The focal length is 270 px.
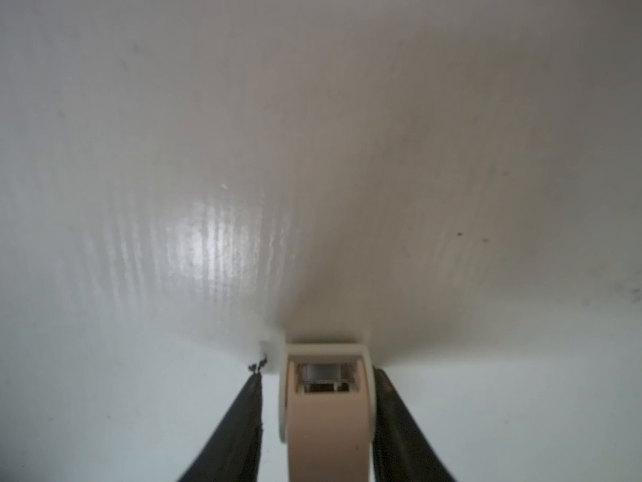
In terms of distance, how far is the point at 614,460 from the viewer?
15.1 centimetres

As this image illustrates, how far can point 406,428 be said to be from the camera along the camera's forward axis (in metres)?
0.072

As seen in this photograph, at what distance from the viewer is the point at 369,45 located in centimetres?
6.3

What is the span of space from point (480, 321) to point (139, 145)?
0.408ft

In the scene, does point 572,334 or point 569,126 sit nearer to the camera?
point 569,126

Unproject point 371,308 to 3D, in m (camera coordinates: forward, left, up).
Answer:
(0.100, -0.019, -0.023)

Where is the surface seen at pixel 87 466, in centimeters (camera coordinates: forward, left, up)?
(13.0, 11.5, -10.3)

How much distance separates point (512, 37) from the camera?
65 millimetres

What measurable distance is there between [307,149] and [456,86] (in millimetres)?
40

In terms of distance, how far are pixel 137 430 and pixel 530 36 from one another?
19.1 cm

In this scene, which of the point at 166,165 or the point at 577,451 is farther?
the point at 577,451

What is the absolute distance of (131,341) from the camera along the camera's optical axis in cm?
9.8

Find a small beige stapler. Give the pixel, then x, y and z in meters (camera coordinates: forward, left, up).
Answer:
(327, 417), at (0.075, -0.002, -0.045)

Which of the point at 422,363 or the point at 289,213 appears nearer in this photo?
the point at 289,213

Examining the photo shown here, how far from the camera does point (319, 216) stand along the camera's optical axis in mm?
82

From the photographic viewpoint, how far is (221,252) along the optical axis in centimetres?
8.5

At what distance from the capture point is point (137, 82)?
0.061 m

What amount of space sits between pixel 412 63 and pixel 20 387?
6.78 inches
